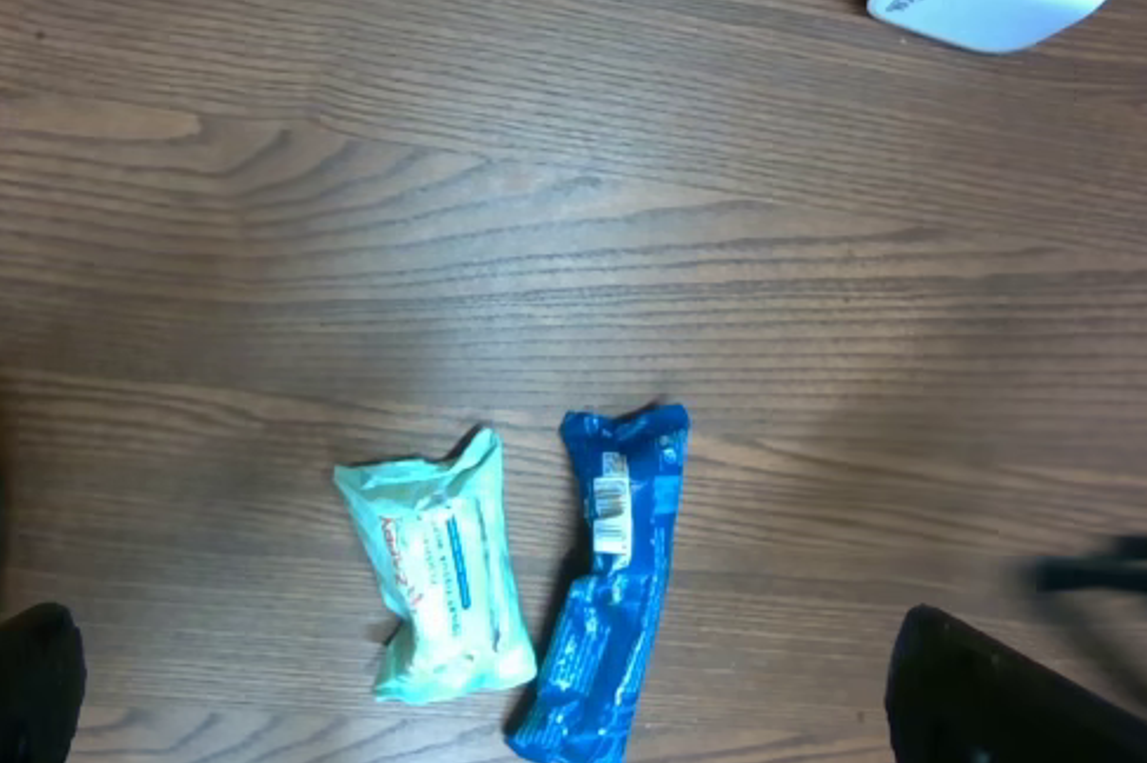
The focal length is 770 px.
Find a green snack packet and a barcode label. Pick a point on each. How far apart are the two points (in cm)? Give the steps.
Green snack packet: pixel (427, 505), depth ≈ 34.9 cm
Barcode label: pixel (608, 486), depth ≈ 36.1 cm
Offset in the image plane ≈ 8.5 cm
Depth offset = 36.1 − 34.9 = 1.2 cm
Total distance = √(offset in the image plane² + depth offset²) = √(8.5² + 1.2²) = 8.6 cm
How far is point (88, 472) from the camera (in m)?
0.355
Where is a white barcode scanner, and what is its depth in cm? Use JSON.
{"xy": [985, 1], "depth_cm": 34.1}
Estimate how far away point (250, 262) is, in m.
0.353
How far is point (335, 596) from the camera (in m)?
0.378
